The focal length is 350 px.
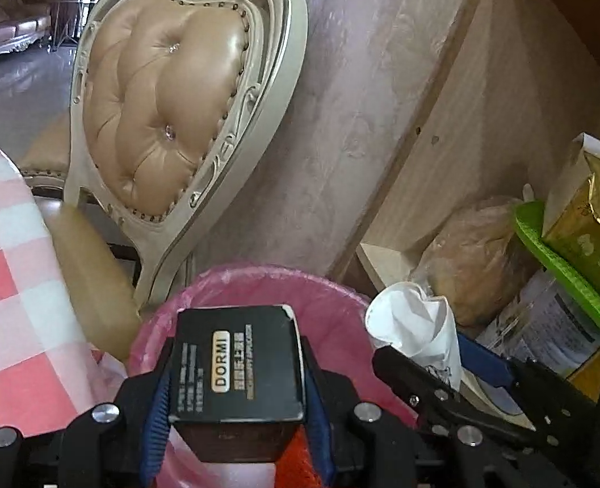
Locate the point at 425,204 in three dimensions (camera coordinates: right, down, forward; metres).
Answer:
(0.136, -0.043, 0.360)

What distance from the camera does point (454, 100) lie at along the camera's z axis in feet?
0.948

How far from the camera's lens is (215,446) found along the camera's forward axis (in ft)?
0.341

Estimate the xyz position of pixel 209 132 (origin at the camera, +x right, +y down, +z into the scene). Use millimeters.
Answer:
(-109, -142, 413)

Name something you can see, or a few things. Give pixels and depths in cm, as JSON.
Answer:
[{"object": "black box", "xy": [239, 375], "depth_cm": 9.6}]

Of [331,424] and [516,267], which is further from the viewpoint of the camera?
[516,267]

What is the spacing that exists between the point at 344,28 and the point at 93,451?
1.398 ft

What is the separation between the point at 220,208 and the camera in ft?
1.440

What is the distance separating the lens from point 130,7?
0.461 m

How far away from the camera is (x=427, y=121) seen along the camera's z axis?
0.299 meters

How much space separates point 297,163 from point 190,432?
0.357 metres

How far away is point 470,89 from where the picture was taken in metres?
0.282

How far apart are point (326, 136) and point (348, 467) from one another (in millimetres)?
344

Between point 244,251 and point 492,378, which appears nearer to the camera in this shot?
point 492,378

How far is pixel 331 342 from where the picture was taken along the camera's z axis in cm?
34.7

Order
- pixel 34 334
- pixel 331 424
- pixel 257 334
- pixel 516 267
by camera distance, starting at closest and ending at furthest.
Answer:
pixel 331 424 → pixel 257 334 → pixel 34 334 → pixel 516 267

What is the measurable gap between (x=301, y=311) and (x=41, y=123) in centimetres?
256.4

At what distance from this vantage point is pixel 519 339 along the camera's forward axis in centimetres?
25.2
